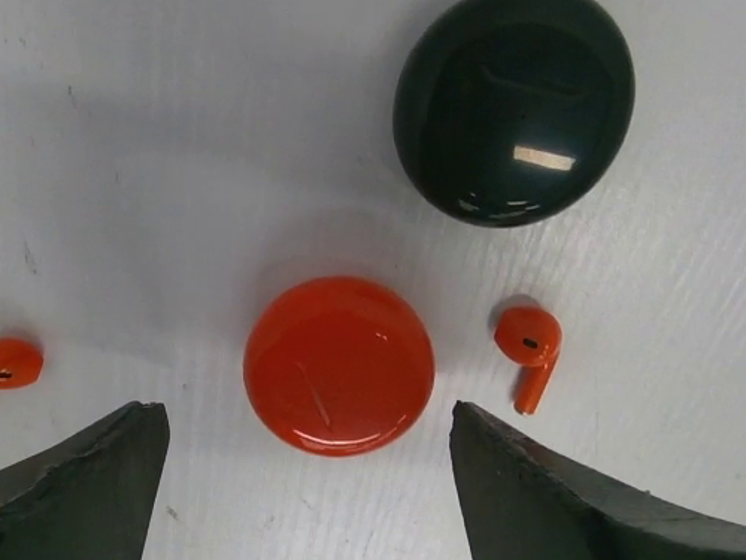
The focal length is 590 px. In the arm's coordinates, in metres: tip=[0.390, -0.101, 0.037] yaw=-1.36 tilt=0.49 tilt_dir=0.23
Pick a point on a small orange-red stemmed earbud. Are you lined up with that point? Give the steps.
Small orange-red stemmed earbud: pixel (527, 332)
Going straight down, the gripper lands at: (303, 412)
Error right in the image ≈ 0.056 m
Error up in the image ≈ 0.020 m
Image right, in the arm's axes = (cos(yaw), sin(yaw)) = (cos(-1.36), sin(-1.36)) = (0.209, -0.978)
Image up, in the arm's axes = (-sin(yaw), cos(yaw)) = (0.978, 0.209)
Move = error right × image right + error up × image up = 0.056 × (0.209, -0.978) + 0.020 × (0.978, 0.209) = (0.031, -0.051) m
Goal = tip + move = (0.390, -0.101) + (0.031, -0.051) = (0.421, -0.152) m
Length of the move = √(0.031² + (-0.051)²) = 0.060 m
Lined up (within 0.02 m)? 0.060 ≥ 0.02, so no
